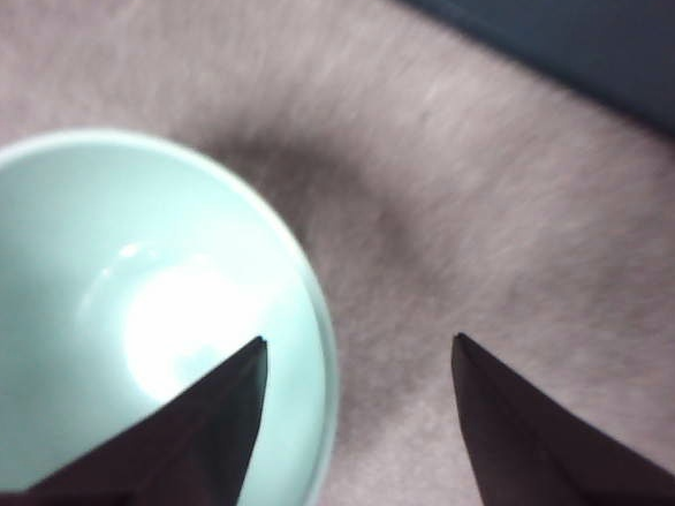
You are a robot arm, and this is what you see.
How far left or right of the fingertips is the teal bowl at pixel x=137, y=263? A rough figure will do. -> Left by 7 cm
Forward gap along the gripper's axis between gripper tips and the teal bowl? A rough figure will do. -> 5 cm
